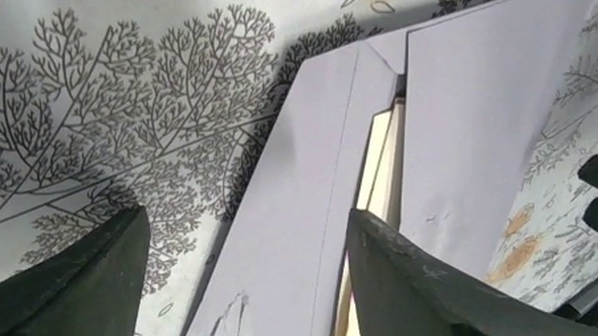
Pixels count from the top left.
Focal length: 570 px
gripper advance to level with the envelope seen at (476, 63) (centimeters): 6.0
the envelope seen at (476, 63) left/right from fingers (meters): right 0.076
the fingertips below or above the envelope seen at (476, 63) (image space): below
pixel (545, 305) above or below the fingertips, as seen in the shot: below
